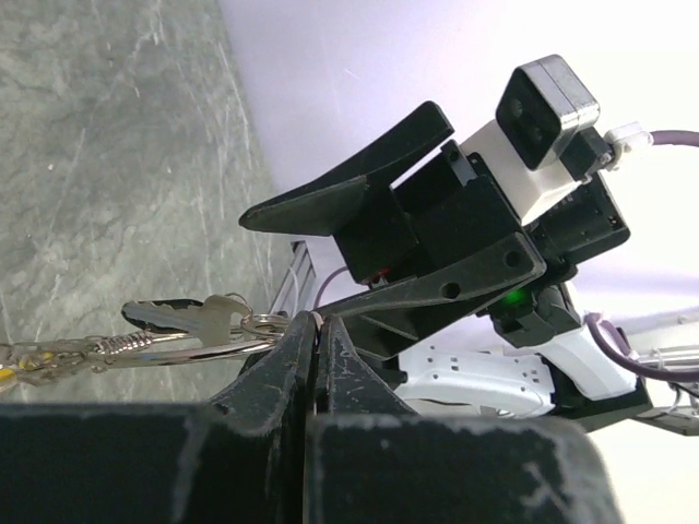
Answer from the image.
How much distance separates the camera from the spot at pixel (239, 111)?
593 millimetres
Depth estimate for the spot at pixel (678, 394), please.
709 millimetres
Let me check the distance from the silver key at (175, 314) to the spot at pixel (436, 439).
159 millimetres
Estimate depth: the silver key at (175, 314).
175 millimetres
